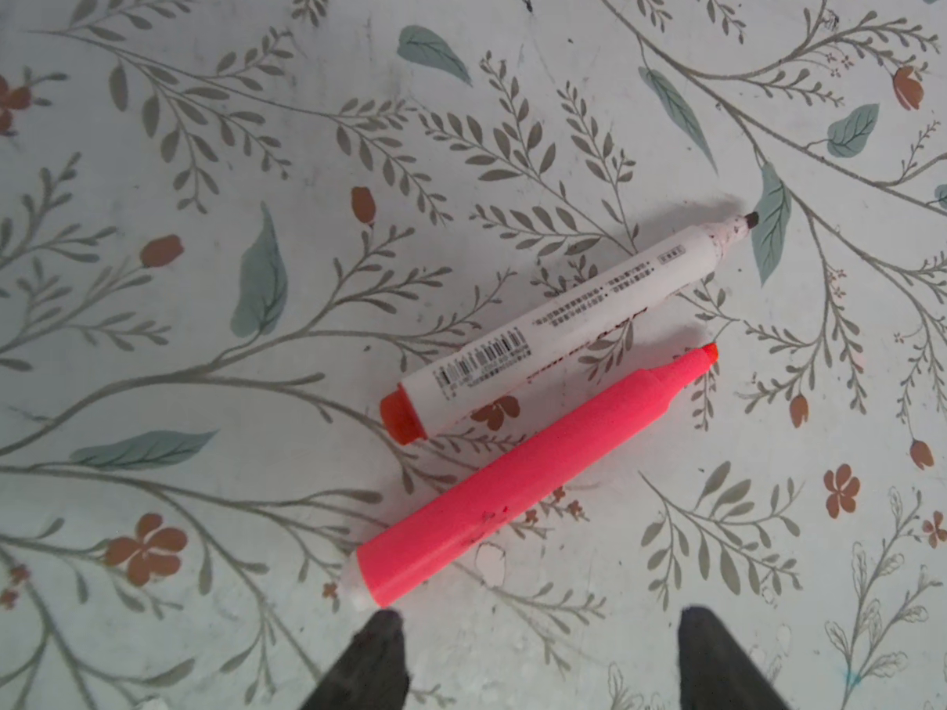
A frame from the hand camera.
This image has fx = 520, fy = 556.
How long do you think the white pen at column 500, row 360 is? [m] 0.125 metres
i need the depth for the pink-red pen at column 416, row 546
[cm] 13.3 centimetres
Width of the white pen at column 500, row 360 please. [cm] 1.5 centimetres
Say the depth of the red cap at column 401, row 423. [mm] 133 millimetres
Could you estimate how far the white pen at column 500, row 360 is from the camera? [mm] 139 millimetres
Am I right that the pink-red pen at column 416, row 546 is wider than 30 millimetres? no
